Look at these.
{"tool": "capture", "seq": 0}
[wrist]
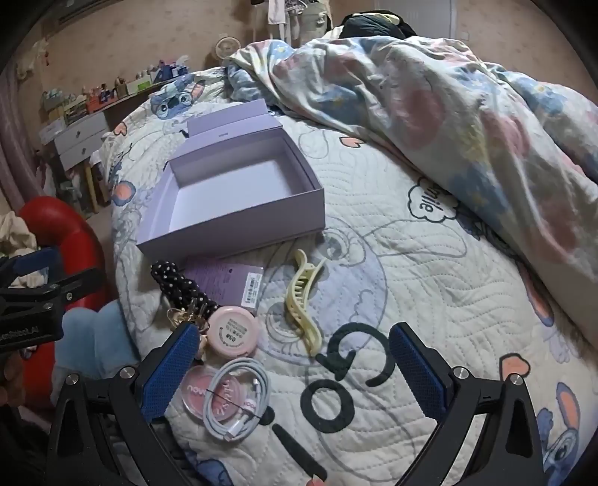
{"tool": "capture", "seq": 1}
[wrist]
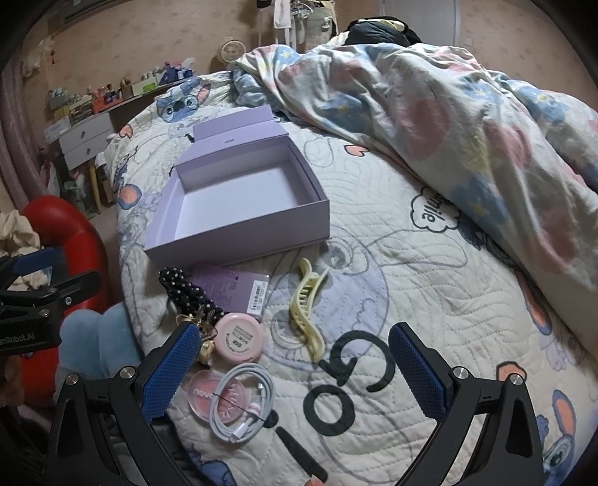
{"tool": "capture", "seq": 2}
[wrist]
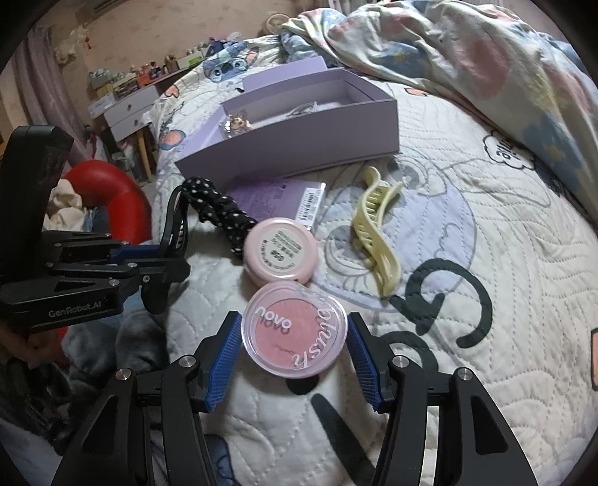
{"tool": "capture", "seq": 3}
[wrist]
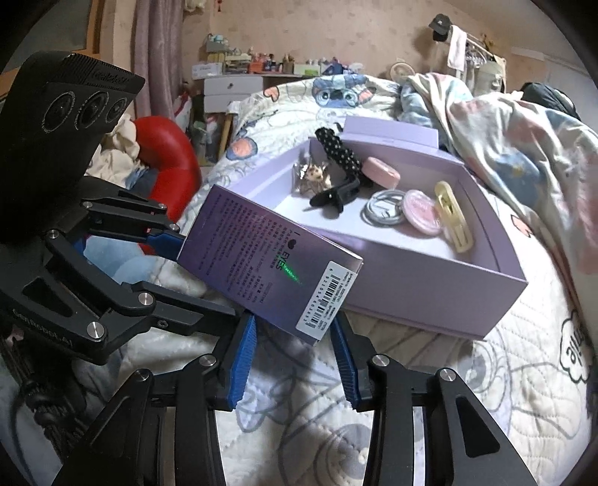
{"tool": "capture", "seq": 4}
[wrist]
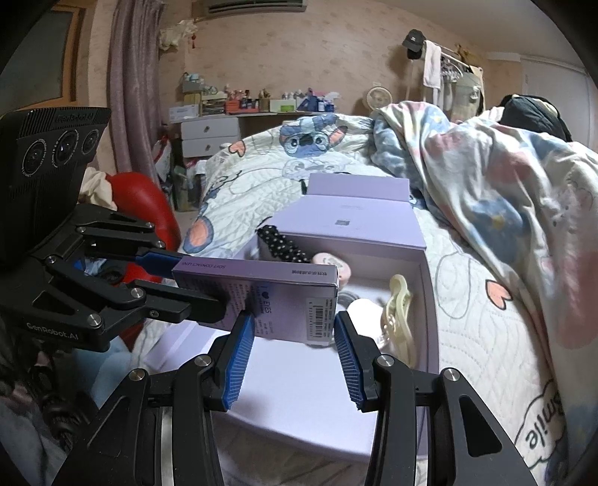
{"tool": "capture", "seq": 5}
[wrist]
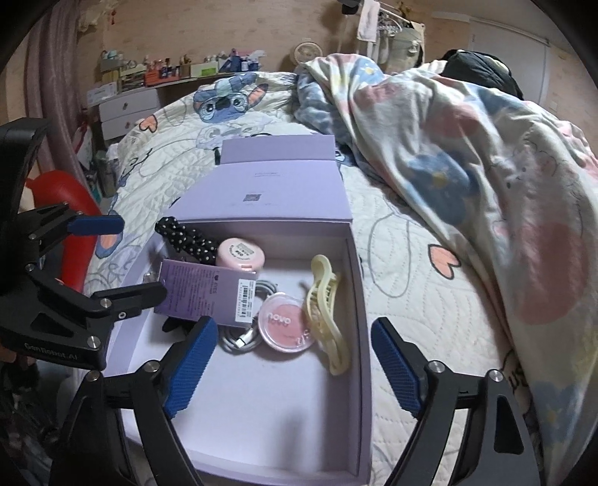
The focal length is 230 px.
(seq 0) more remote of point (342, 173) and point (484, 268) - point (342, 173)
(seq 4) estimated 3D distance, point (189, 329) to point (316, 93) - 187.7cm
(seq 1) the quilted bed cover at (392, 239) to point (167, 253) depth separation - 5.4cm
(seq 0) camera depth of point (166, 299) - 23.6cm
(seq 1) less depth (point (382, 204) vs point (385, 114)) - point (382, 204)
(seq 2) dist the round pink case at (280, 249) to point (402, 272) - 8.4cm
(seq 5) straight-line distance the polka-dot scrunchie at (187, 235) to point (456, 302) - 30.9cm
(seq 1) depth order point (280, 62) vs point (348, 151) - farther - point (280, 62)
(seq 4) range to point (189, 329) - 20.3cm
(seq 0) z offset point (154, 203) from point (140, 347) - 7.9cm
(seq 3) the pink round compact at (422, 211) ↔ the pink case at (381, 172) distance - 7.0cm
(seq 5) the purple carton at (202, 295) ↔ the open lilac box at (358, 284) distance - 13.2cm
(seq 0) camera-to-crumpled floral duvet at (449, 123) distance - 26.1cm
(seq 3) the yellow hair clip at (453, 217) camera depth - 18.9cm
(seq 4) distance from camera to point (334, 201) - 42.4cm
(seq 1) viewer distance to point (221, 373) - 19.3cm
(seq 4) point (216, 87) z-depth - 142.1cm
